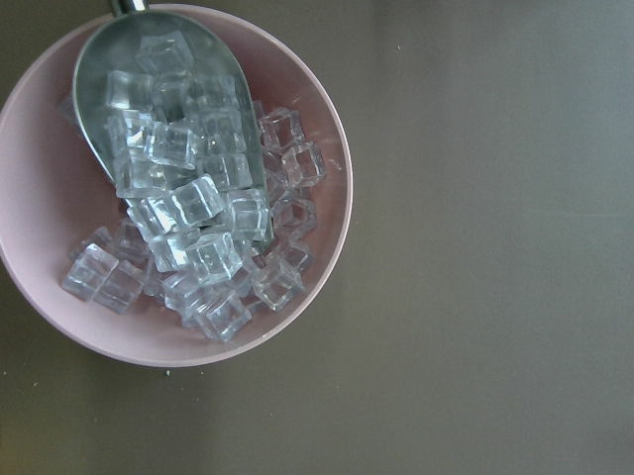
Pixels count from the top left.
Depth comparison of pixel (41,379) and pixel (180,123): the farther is pixel (41,379).
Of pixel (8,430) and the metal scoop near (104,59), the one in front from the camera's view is the metal scoop near (104,59).
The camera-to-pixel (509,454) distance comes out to 14.1 in.
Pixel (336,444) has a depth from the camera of 13.9 in.
